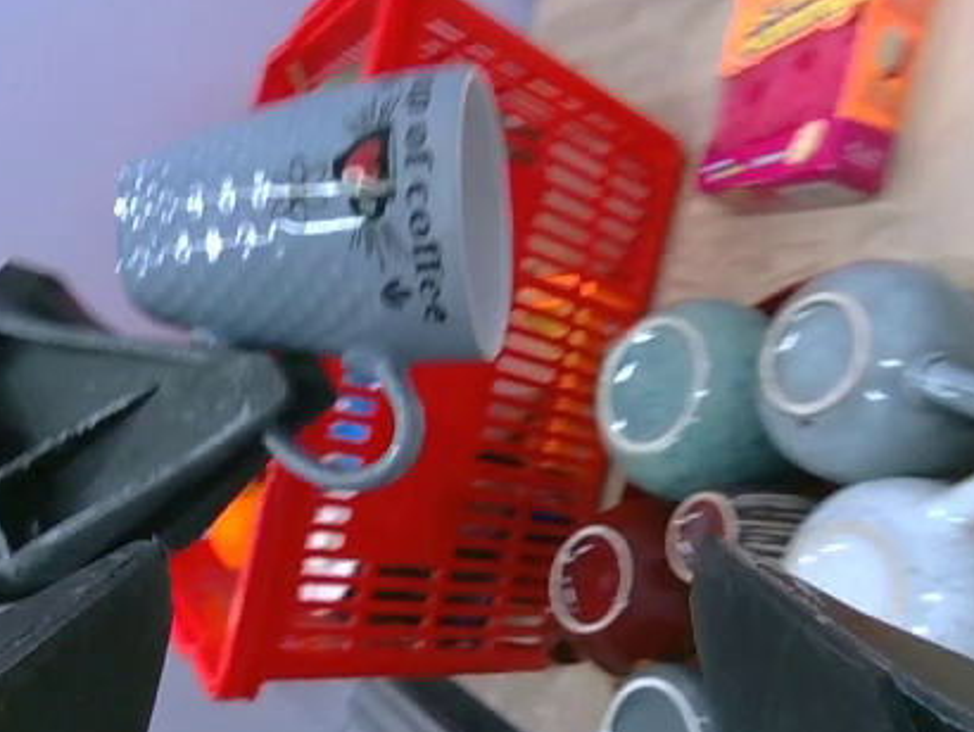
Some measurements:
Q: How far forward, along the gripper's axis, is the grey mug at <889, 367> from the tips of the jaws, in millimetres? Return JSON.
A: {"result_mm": 167}
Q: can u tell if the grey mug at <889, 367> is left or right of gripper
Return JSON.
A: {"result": "right"}
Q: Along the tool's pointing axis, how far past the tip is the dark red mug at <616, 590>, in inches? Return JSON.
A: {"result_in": 6.3}
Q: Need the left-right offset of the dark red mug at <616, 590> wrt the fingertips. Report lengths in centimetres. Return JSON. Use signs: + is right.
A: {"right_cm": 9.1}
